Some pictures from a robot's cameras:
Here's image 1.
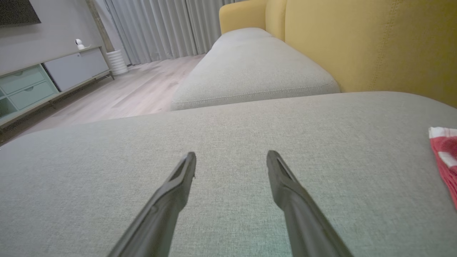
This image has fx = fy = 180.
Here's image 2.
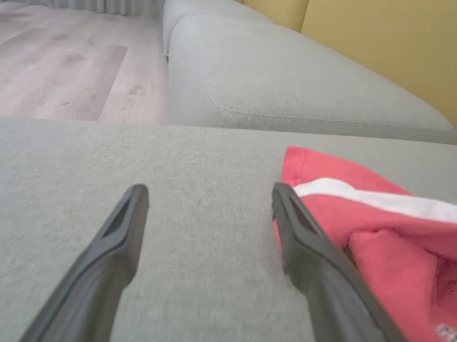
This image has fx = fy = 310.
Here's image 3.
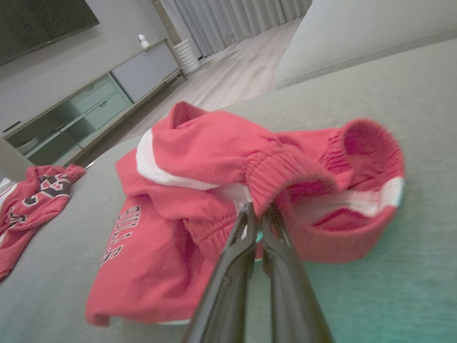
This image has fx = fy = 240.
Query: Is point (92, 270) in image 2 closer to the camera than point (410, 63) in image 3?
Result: yes
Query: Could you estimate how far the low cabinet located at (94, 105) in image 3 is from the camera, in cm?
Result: about 211.2 centimetres
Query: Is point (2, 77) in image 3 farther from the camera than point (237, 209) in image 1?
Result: yes
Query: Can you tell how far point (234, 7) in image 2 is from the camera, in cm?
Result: about 179.3 centimetres
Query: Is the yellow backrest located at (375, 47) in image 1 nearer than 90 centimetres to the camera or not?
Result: yes
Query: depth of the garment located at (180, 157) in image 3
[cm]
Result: about 18.0 centimetres
